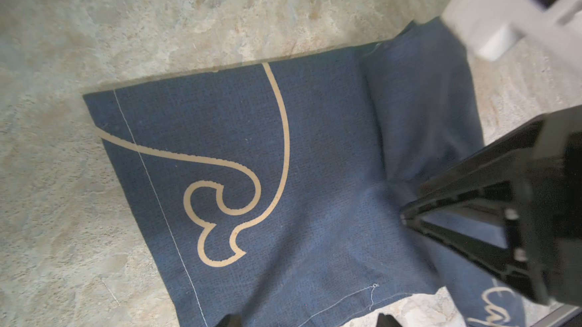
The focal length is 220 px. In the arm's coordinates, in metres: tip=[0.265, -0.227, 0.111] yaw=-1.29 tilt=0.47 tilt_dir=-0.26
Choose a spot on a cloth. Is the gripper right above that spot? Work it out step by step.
Cloth: pixel (271, 162)
Spot straight below the gripper: (285, 245)
Gap right in the image: about -0.010 m
Gap up in the image: about 0.065 m
Image right, in the arm's axes = (cos(yaw), sin(yaw)) = (cos(-1.29), sin(-1.29)) = (0.277, -0.961)
Image up, in the arm's axes = (-sin(yaw), cos(yaw)) = (0.961, 0.277)
Move = gap right * image right + gap up * image up = -0.010 * (0.277, -0.961) + 0.065 * (0.961, 0.277) = (0.060, 0.028) m
Target = tip + move = (0.265, -0.227) + (0.060, 0.028) = (0.325, -0.199) m
Length of the move = sqrt(0.060^2 + 0.028^2) = 0.066 m
Lined up (within 0.02 m)? 0.066 >= 0.02, so no
